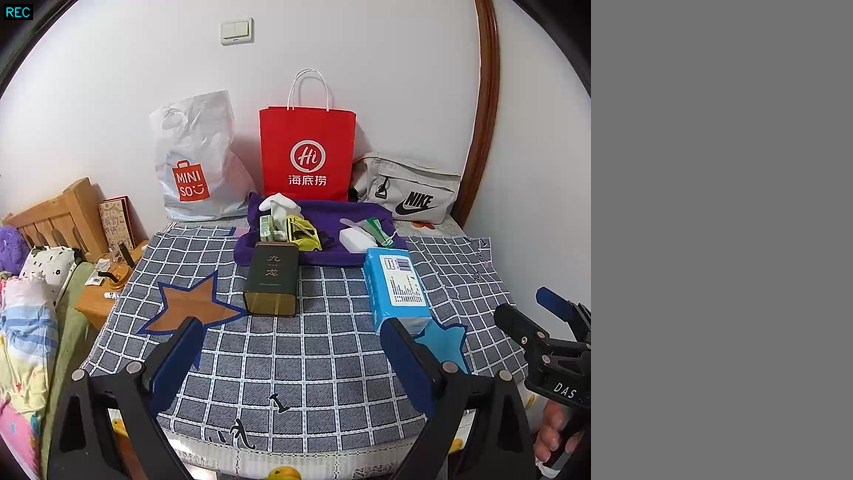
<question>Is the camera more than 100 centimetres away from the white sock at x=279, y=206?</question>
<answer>nope</answer>
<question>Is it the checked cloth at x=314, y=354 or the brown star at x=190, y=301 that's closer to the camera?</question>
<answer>the checked cloth</answer>
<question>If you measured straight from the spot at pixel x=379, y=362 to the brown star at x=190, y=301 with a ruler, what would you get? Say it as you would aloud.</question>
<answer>thirty-three centimetres</answer>
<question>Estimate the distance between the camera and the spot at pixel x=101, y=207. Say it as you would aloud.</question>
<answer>sixty-six centimetres</answer>
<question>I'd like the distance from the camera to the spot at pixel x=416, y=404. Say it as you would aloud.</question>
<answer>six centimetres</answer>
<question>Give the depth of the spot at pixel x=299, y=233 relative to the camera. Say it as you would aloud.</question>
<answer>forty-seven centimetres</answer>
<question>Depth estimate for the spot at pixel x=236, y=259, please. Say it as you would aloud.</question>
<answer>forty-four centimetres</answer>
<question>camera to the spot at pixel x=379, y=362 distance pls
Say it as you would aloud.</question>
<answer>thirty centimetres</answer>
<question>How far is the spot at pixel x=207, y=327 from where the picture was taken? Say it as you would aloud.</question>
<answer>thirty-four centimetres</answer>
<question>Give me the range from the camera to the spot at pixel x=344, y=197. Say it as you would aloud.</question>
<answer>fifty-nine centimetres</answer>
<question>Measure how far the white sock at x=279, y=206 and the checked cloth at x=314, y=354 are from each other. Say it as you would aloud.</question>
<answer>thirty-three centimetres</answer>
